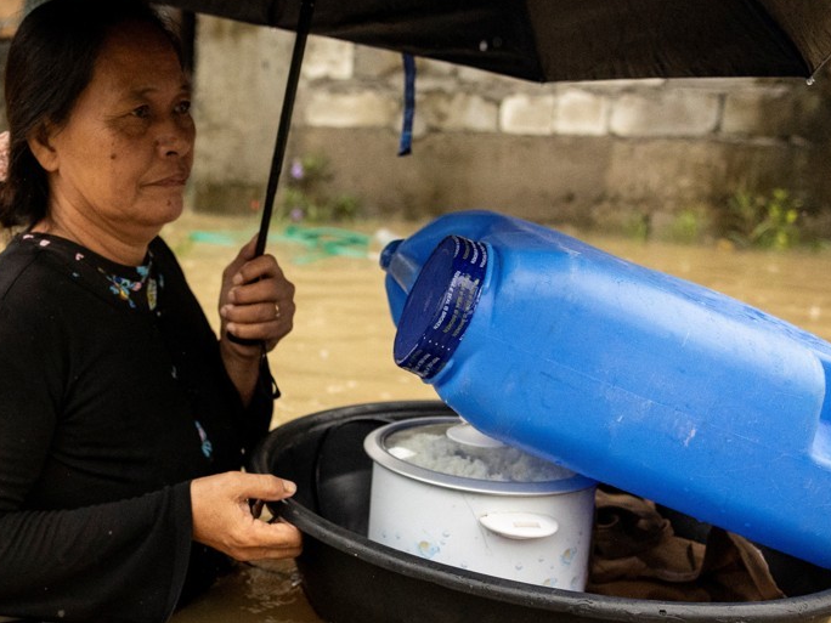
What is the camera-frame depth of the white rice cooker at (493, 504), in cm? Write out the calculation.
Edge pixels: (364, 451), (594, 510)
Real span across the view ≈ 38.2 cm
Apparent span = √((594 − 364)² + (510 − 451)²) = 237 px
Focal length ≈ 1110 px
Distance from the camera = focal length × real span ÷ apparent span = 1110 × 38.2 ÷ 237 = 178.9 cm
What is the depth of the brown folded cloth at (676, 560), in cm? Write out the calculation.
Edge pixels: (589, 571), (784, 593)
Real span across the view ≈ 36.7 cm
Apparent span = √((784 − 589)² + (593 − 571)²) = 196 px
Distance from the camera = focal length × real span ÷ apparent span = 1110 × 36.7 ÷ 196 = 207.8 cm
